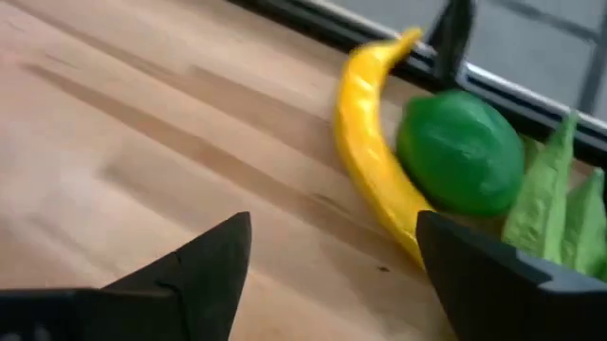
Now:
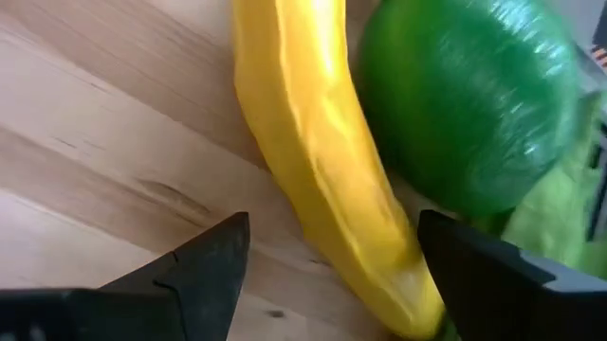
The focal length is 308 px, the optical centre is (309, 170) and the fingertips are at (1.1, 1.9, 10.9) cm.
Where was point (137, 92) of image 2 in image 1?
[300, 148]
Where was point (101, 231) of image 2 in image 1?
[297, 218]
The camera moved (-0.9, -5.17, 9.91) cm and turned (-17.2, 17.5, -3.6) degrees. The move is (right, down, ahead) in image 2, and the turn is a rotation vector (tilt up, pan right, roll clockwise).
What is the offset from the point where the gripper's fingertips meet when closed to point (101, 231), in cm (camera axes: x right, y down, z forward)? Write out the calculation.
Same point in image 1: (297, 218)
Lens distortion: small
Without the rotation = (297, 218) rotated by (17.2, -17.5, 3.6) degrees = (198, 120)
Shift in y = 120 − 231 = -111 px
Pixels from centre = 120 − 170 = -50 px
Depth = (focal length × move down − pixels from centre × move ahead) / shift = (308 × (-5.17) − (-50) × 9.91) / (-111) = (-1592.36 − (-495.5)) / (-111) = -1096.86 / (-111) = 9.9 cm
Right of the camera = (x − centre x) × depth / focal length = (101 − 309) × 9.9 / 308 = -6.7 cm
Down from the camera = (y − centre y) × depth / focal length = (231 − 170) × 9.9 / 308 = 2.0 cm
From the fingertips = (right, down, depth) − fingertips = (-6.7, 2.0, 9.9) − (1.1, 1.9, 10.9) = (-7.8, 0.1, -1.0) cm
Would the fingertips close on that exact spot? no
